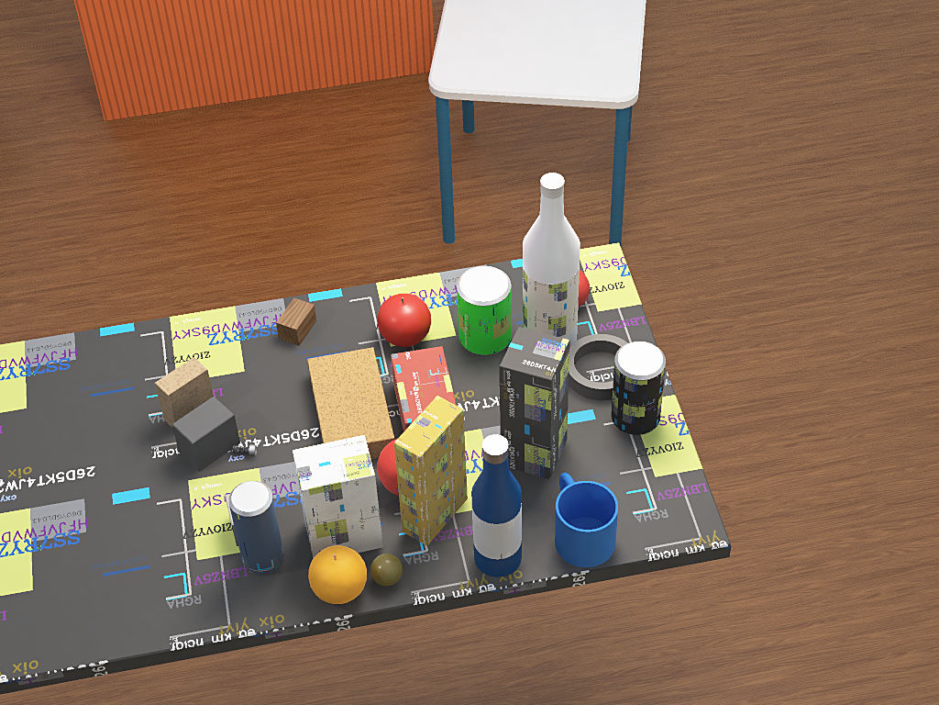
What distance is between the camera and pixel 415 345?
7.596 feet

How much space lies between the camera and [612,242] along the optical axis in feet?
12.178

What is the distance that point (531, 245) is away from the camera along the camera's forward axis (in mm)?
2156

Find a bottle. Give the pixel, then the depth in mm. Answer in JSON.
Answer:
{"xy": [551, 267], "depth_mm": 2156}

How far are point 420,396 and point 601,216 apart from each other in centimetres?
172.9

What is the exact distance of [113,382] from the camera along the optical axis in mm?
2285

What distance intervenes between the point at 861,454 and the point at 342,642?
3.669 feet

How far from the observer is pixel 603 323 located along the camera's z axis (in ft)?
7.655

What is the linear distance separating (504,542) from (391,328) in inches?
15.89

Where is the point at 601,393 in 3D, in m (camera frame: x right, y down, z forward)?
(0.178, 0.055, 2.230)

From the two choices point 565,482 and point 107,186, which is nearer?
point 565,482

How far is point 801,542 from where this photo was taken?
3214mm

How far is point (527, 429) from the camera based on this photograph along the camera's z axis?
2093 mm

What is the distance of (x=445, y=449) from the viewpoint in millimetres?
2005

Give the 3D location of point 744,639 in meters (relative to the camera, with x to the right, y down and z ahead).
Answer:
(0.513, 0.535, 3.075)

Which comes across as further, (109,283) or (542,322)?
(109,283)

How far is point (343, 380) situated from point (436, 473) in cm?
27.3

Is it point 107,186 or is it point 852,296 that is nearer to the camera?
point 852,296
